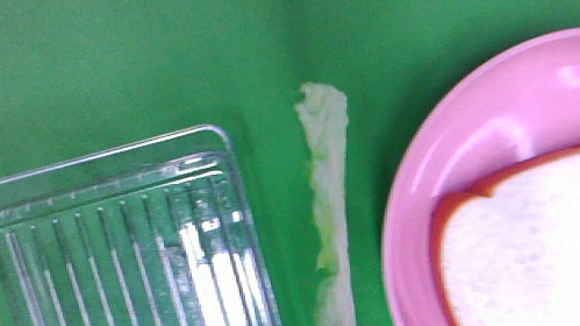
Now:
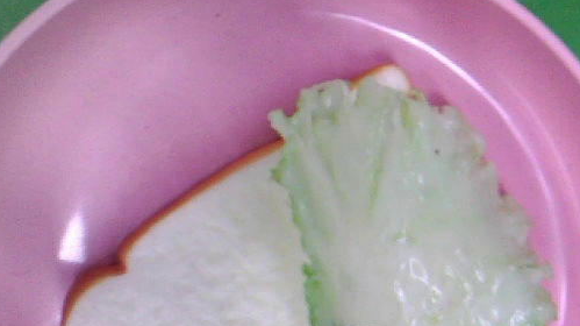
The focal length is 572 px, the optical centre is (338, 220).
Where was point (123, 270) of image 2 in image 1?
[489, 196]
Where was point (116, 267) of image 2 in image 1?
[482, 194]
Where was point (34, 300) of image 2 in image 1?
[422, 200]
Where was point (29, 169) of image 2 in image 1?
[448, 127]
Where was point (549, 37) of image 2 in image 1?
out of view
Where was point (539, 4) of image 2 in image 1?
out of view
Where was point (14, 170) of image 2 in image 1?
[443, 125]
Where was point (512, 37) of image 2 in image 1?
out of view
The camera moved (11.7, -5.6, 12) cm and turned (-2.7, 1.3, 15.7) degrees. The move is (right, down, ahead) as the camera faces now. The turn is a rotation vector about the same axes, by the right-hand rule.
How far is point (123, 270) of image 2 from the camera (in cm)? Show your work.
In image 1: (489, 196)
Lens distortion: small
With the camera's turn undone = (489, 196) rotated by (2.7, -1.3, -15.7) degrees = (460, 131)
Disparity in x = 460 − 123 = 337 px
Pixels from centre = 460 − 338 = 122 px
Depth = (focal length × move right − pixels from centre × move ahead) / disparity = (572 × 11.7 − 122 × 12) / 337 = (6692.4 − 1464) / 337 = 5228.4 / 337 = 15.5 cm
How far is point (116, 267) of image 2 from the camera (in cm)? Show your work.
In image 1: (482, 194)
Lens distortion: small
With the camera's turn undone = (482, 194) rotated by (2.7, -1.3, -15.7) degrees = (453, 131)
Disparity in x = 453 − 116 = 337 px
Pixels from centre = 453 − 338 = 115 px
Depth = (focal length × move right − pixels from centre × move ahead) / disparity = (572 × 11.7 − 115 × 12) / 337 = (6692.4 − 1380) / 337 = 5312.4 / 337 = 15.8 cm
